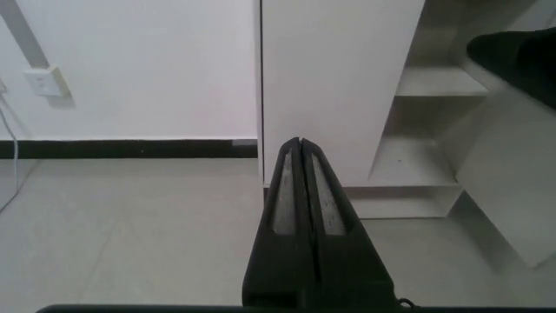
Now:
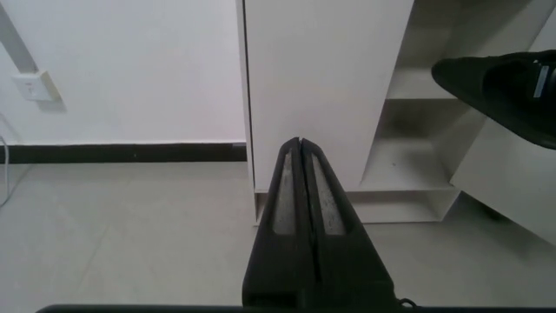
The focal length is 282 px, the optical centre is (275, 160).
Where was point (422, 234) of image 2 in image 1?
[427, 230]
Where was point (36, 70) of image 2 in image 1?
[47, 66]
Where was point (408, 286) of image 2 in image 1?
[410, 282]
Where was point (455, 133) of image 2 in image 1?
[461, 130]
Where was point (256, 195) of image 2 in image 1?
[265, 190]
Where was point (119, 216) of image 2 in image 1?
[128, 210]
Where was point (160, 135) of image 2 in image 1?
[168, 131]
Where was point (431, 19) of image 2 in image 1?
[438, 18]
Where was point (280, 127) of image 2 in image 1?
[291, 123]
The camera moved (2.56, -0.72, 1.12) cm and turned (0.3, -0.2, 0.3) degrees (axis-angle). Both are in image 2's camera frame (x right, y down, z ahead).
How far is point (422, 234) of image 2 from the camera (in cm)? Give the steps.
Match in image 1: (427, 230)
Lens distortion: small
Without the rotation = (427, 230) rotated by (-0.3, 0.2, -0.3) degrees = (429, 231)
Shift in x = 429 - 422 = 7 px, too small to triangulate
Estimated depth ~ 81.0 cm
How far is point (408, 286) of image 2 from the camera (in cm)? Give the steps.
Match in image 1: (410, 282)
Lens distortion: small
Without the rotation = (410, 282) rotated by (-0.3, 0.2, -0.3) degrees = (412, 283)
Shift in x = 412 - 408 = 4 px, too small to triangulate
Estimated depth ~ 69.9 cm
